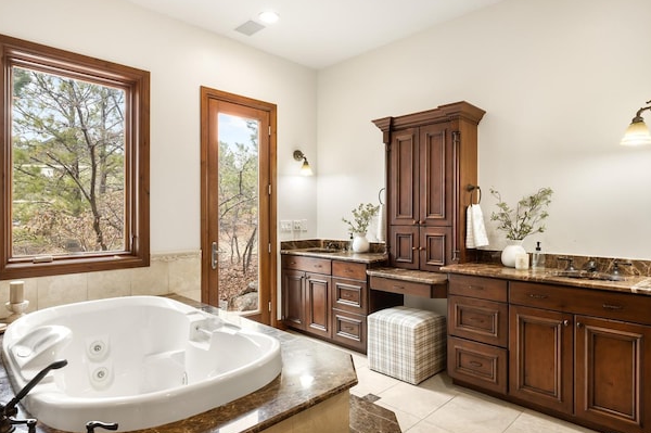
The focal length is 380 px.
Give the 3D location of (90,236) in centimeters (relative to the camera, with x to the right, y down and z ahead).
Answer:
(-181, 15, 294)

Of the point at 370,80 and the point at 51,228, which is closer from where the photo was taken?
the point at 51,228

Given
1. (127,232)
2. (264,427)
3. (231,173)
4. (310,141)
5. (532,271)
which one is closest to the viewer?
(264,427)

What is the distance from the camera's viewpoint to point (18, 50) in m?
2.53

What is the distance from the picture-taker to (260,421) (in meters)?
1.22

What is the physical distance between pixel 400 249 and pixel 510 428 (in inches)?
62.5

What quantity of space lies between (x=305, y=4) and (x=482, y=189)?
6.87 feet

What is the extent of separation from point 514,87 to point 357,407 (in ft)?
8.54

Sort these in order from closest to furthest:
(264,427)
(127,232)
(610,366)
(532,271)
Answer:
(264,427)
(610,366)
(532,271)
(127,232)

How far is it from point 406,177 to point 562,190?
3.92ft

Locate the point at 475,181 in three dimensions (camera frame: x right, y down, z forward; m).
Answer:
(1.25, -0.29, 3.20)

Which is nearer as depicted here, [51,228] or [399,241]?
[51,228]

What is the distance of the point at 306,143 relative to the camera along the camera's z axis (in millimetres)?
4403

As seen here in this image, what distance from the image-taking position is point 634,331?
2001mm

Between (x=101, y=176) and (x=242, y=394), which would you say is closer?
(x=242, y=394)

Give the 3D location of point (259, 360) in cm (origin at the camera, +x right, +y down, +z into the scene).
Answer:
(-26, 57, 150)

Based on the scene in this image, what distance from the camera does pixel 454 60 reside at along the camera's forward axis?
3.37m

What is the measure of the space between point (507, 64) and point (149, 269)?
330cm

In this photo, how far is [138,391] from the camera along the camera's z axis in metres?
2.31

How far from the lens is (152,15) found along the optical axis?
3.16m

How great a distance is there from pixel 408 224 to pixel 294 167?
1518 mm

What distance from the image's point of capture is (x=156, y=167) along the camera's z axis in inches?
125

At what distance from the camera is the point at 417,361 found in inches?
110
